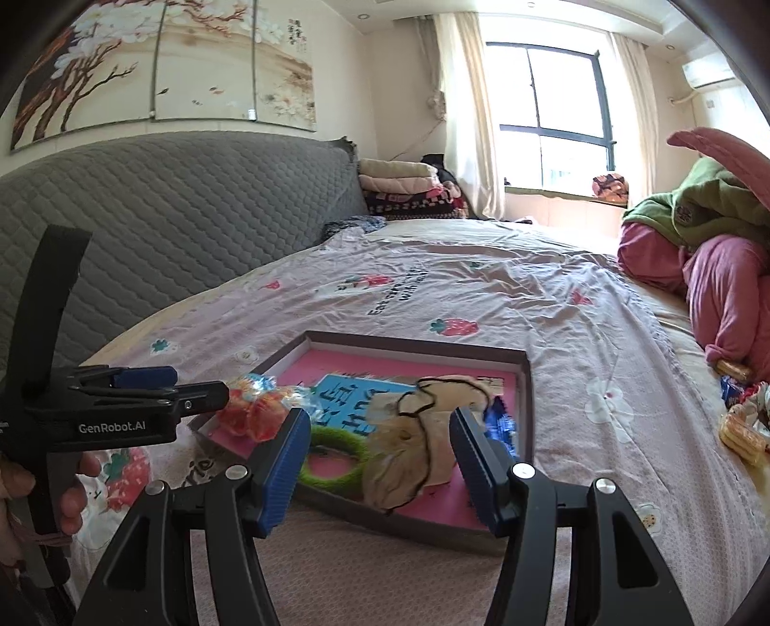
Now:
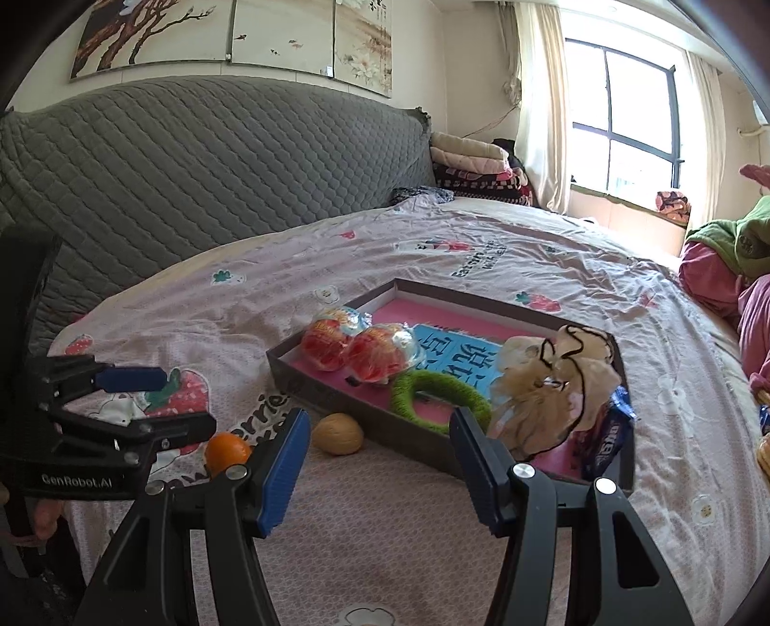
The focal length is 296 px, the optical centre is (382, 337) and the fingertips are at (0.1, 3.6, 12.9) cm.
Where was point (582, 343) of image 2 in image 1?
[434, 397]
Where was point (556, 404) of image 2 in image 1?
[413, 458]
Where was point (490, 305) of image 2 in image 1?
[397, 343]
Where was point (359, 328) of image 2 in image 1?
[261, 392]
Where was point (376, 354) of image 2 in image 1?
[267, 416]
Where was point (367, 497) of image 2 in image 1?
[273, 545]
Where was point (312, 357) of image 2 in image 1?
[226, 424]
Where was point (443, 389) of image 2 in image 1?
[335, 443]
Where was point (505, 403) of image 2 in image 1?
[374, 458]
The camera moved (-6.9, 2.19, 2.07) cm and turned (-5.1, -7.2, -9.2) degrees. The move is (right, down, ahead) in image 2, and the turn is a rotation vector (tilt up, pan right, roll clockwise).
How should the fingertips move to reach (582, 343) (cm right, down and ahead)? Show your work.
Match in image 1: (434, 397)
Lens distortion: too large to triangulate
Estimated depth ≈ 14.3 cm
Right of the camera ≈ 11.6 cm
Down from the camera ≈ 0.4 cm
Offset = (right, down, depth) - fingertips = (11.6, 0.4, 14.3) - (0.1, 3.6, 12.9) = (11.5, -3.2, 1.4) cm
Would closing now pinch that exact spot? no
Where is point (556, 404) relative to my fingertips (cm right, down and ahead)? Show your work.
Match in image 1: (413, 458)
Lens distortion: too large to triangulate
Estimated depth ≈ 12.9 cm
Right of the camera ≈ 8.8 cm
Down from the camera ≈ 3.4 cm
Offset = (right, down, depth) - fingertips = (8.8, 3.4, 12.9) - (0.1, 3.6, 12.9) = (8.7, -0.2, 0.0) cm
Would closing now pinch that exact spot? no
